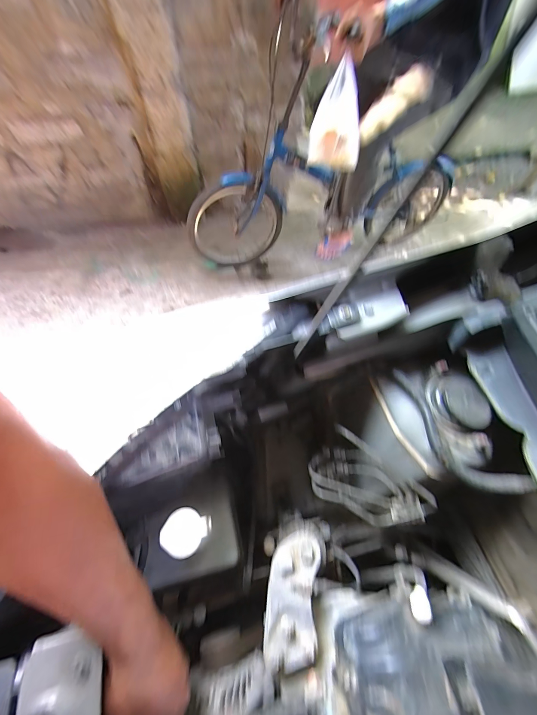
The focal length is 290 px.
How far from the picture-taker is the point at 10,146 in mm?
1397

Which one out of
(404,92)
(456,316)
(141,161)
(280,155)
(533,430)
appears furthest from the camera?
(141,161)

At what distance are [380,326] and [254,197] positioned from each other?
47.58 inches

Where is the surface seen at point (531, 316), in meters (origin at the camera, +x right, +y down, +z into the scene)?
(0.277, -0.044, 0.303)

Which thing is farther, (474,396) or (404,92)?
(404,92)

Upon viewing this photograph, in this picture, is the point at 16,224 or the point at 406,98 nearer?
the point at 406,98

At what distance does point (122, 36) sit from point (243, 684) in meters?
1.924

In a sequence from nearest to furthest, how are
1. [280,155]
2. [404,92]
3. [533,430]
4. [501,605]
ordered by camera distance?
[533,430] < [501,605] < [404,92] < [280,155]

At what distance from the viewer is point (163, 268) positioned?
1614 millimetres

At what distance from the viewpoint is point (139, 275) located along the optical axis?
1.584m

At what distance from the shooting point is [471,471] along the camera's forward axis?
36.4 cm

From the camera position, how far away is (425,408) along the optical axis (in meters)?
0.386

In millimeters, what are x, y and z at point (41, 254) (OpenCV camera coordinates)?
(-1303, -594, 1653)

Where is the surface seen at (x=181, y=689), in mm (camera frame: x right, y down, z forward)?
(-91, 350, 303)

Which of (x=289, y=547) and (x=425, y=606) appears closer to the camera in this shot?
(x=425, y=606)

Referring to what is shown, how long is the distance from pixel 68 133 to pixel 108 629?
1953 mm

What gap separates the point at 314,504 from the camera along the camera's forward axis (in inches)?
20.31

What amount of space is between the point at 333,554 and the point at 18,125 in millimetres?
2088

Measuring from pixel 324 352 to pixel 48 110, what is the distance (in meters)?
1.817

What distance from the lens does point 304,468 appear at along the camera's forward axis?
0.501m

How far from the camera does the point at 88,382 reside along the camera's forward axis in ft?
4.886

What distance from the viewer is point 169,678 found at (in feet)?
0.966

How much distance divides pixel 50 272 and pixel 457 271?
75.30 inches
